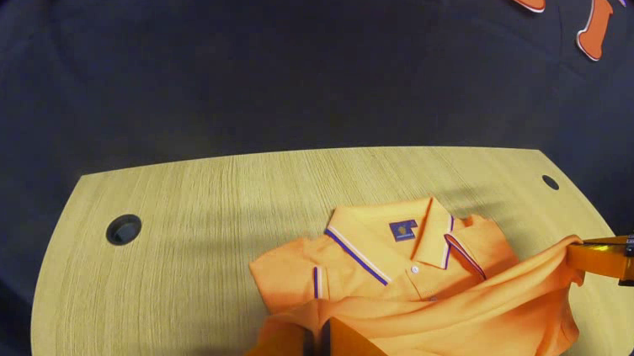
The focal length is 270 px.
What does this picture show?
It shows an orange polo-style shirt on a light wooden table, with a gripper pulling at the fabric on the right.
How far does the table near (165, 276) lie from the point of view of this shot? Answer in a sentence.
The z-distance from the camera to the table near (165, 276) is 23.4cm.
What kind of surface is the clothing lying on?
It is lying on a light wood-grain tabletop.
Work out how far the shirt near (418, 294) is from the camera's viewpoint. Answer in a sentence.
The distance from the camera to the shirt near (418, 294) is 24.2cm.
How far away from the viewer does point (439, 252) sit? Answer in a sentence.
From where the picture was taken, point (439, 252) is about 28.4cm away.
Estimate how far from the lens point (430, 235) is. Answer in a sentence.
In camera coordinates, point (430, 235) has a depth of 30.4cm.
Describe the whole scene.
An orange collared shirt with dark and white trim lies on a light wood-grain table that has two round holes in its top. An orange gripper at the right is holding part of the shirt, and more orange gripper parts show at the bottom edge. Behind the table is a dark, plain background with some orange-red shapes in the top right corner.
